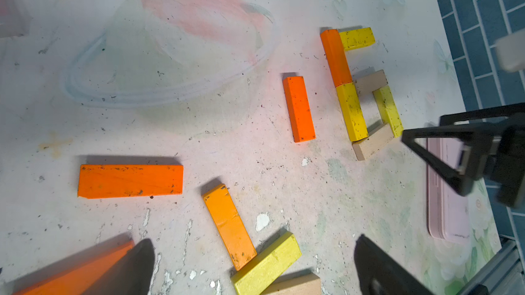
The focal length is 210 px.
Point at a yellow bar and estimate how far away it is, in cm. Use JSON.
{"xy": [383, 97], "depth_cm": 37.5}
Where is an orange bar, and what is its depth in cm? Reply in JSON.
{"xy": [104, 181], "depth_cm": 19.2}
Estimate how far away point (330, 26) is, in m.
0.365
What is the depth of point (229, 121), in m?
0.262
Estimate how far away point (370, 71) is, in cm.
39.3
